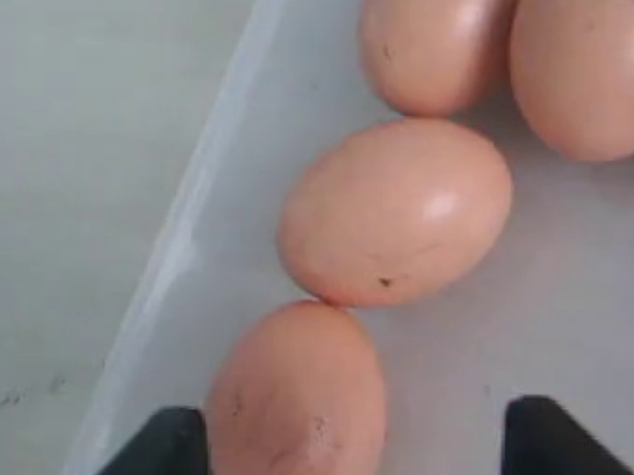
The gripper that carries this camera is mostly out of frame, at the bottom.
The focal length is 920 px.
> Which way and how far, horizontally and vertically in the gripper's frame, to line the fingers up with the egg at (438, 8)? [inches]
Right 0.8 in, then up 1.8 in
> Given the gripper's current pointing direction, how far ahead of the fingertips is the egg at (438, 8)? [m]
0.105 m
